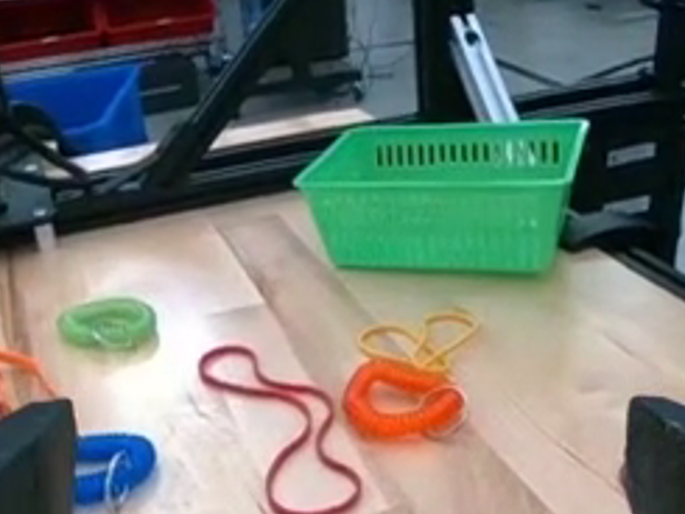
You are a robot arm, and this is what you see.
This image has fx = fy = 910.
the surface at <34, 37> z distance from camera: 3591 mm
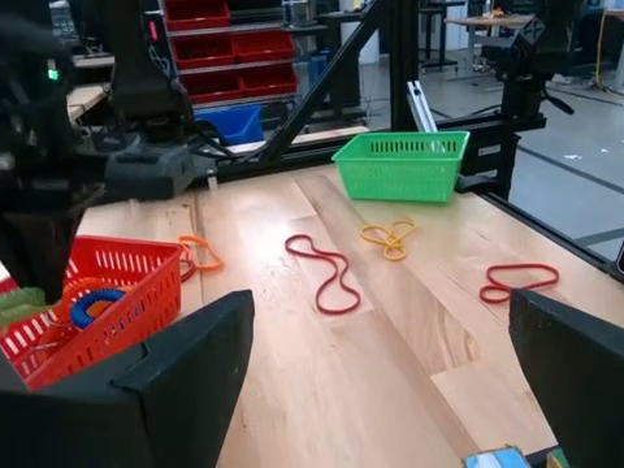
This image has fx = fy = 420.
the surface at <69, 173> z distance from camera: 228 mm
